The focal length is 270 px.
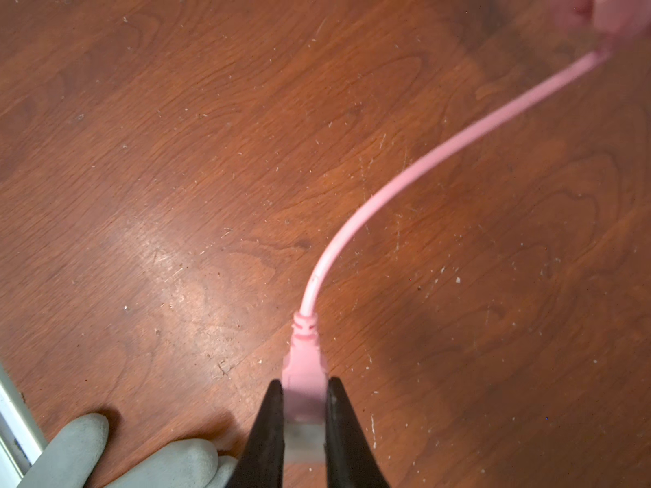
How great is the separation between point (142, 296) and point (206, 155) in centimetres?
9.9

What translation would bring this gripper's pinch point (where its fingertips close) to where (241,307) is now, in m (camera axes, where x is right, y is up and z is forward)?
(-0.048, 0.009, 0.084)

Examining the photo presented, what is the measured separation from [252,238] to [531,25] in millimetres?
241

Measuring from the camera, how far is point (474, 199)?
193 millimetres

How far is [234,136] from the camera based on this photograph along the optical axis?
18.5 cm

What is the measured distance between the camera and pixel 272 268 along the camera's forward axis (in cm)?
18.2

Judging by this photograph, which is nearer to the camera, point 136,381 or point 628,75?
point 136,381

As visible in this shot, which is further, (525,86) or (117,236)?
(525,86)

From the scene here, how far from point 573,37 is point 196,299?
0.311 meters

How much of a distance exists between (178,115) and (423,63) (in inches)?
6.92

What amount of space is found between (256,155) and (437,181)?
0.125 meters

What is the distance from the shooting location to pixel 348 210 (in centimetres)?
18.6

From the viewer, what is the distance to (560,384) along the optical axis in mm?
191

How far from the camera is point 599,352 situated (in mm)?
194

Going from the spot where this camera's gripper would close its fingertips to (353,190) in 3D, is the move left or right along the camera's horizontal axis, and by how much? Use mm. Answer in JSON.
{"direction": "right", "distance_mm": 27}

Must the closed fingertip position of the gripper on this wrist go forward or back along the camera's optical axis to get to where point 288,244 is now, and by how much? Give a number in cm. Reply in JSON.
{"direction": "forward", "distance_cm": 8.8}

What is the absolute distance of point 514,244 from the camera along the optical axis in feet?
0.635

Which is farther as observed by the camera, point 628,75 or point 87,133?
point 628,75

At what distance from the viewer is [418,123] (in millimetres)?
193

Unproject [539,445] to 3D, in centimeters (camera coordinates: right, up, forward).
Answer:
(13.5, -11.9, 18.8)

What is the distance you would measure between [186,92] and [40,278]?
15.6 cm

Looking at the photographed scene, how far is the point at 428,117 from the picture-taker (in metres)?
0.194

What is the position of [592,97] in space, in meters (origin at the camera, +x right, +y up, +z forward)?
(0.183, 0.094, 0.202)

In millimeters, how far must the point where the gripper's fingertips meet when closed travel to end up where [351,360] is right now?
93

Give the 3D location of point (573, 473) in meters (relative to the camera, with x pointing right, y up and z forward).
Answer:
(0.155, -0.135, 0.189)
